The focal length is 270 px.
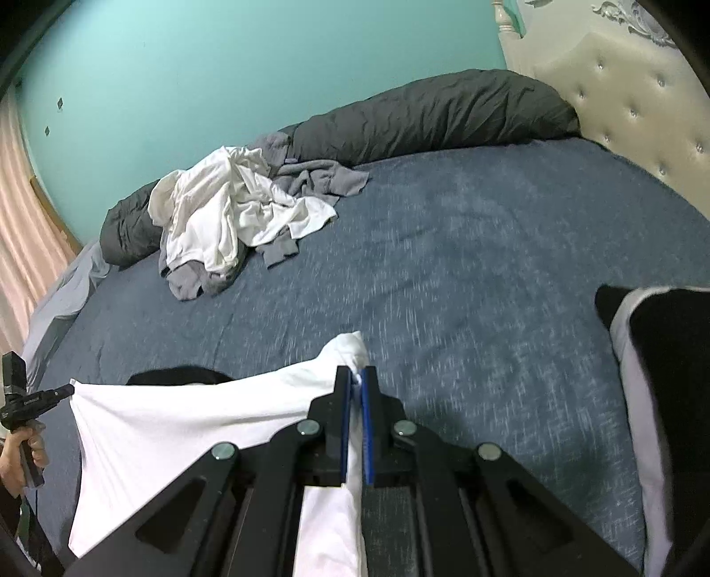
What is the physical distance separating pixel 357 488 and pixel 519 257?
0.286m

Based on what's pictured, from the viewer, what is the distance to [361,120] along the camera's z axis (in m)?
0.552

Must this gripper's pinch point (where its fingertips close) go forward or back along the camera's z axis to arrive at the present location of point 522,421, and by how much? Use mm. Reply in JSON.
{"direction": "forward", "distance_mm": 31}

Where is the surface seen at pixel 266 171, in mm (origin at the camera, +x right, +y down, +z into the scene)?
(-195, -294, 542)

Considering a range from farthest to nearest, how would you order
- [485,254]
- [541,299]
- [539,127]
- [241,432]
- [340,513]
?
1. [539,127]
2. [485,254]
3. [541,299]
4. [241,432]
5. [340,513]

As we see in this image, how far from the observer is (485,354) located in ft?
0.694

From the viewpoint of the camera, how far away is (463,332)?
23.5 cm

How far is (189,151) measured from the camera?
0.742 meters

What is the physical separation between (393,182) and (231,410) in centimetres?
50.7

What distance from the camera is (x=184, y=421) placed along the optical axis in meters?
0.132

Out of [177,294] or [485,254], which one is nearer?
[485,254]

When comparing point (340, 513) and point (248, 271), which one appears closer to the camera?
point (340, 513)

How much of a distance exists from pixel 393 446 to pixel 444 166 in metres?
0.553

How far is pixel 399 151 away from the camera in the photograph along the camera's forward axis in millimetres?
571

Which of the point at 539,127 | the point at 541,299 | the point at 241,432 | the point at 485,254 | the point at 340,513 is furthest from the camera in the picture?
the point at 539,127

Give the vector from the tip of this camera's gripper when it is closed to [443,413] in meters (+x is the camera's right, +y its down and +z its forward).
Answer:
(0.068, 0.048, 0.062)

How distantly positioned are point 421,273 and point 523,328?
134 mm

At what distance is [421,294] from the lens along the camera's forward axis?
28.6cm

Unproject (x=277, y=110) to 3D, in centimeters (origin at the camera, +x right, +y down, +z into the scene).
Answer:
(-22.7, -57.9, 65.5)

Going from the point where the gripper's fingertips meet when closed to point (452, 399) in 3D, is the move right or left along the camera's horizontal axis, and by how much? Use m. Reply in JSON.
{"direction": "right", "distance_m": 0.077}

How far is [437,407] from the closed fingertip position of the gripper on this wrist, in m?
0.104

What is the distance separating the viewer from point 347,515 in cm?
9.3

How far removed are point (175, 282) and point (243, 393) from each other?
44.8 cm

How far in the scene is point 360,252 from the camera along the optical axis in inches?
14.69

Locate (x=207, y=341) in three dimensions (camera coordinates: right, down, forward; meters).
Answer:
(-0.197, 0.053, 0.334)

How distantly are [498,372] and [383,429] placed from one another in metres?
0.158

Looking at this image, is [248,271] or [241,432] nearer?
[241,432]
